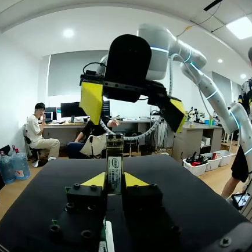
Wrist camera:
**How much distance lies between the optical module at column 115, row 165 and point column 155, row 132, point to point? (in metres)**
2.68 metres.

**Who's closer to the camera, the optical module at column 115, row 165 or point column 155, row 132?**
The optical module at column 115, row 165.

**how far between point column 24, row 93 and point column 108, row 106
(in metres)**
2.03 metres.

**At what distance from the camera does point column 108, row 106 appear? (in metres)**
2.67 metres.

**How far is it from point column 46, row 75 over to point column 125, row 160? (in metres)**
3.23 metres.

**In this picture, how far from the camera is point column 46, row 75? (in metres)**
2.54 metres.

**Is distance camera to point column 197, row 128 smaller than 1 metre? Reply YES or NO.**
NO.

